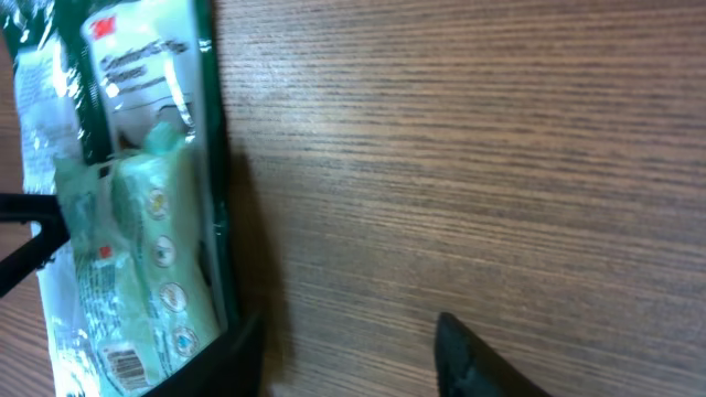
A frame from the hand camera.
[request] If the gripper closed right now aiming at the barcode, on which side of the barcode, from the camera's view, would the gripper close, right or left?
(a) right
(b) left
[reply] a
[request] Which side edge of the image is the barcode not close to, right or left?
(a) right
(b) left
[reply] a
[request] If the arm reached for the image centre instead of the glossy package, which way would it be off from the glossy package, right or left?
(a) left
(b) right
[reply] b
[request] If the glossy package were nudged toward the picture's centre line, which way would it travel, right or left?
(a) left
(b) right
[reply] b
